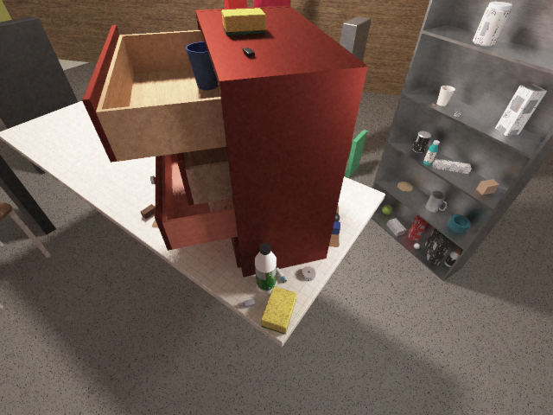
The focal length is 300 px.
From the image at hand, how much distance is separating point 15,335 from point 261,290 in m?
1.646

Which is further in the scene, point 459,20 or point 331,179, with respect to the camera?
point 459,20

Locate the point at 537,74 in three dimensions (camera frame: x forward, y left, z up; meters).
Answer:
(1.299, -1.122, 0.570)

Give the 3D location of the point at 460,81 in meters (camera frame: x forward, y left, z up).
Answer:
(1.580, -0.959, 0.656)

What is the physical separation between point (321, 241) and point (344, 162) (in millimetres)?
288

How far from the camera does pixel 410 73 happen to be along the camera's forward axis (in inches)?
63.04

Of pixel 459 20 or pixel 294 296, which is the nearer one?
pixel 294 296

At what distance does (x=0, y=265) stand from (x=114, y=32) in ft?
6.611

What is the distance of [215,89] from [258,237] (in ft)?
1.355

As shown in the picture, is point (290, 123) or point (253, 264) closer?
point (290, 123)

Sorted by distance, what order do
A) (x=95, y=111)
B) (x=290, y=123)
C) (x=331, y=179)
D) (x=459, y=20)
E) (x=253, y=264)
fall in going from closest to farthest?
(x=95, y=111)
(x=290, y=123)
(x=331, y=179)
(x=253, y=264)
(x=459, y=20)

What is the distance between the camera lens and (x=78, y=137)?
146.4cm

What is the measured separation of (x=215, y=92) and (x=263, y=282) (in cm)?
53.0

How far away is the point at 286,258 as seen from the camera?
36.00 inches

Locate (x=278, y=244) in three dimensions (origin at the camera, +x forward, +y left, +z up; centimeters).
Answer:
(85.6, -0.6, -10.4)

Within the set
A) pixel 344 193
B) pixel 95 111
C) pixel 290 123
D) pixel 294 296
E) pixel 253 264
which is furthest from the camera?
pixel 344 193

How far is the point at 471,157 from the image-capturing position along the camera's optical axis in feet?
5.499

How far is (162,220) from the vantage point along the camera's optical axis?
72.3cm

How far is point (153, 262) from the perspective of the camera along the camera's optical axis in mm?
2001

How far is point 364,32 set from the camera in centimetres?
212.9

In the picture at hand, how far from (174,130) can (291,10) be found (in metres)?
0.552

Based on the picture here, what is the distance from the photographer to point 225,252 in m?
0.990

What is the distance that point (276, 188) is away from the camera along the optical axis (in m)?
0.707
